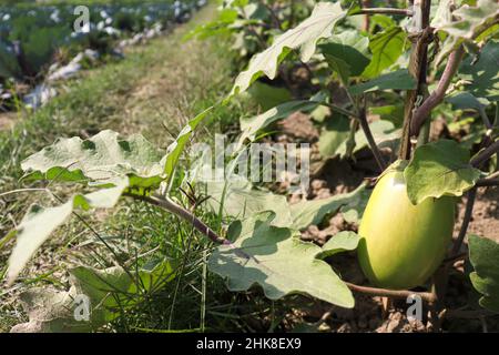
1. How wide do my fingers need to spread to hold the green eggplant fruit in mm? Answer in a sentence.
It's about 89 mm across.
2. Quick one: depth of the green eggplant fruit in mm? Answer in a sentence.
It's 836 mm away.
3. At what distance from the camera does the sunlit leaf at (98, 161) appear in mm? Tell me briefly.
Depth: 869 mm.
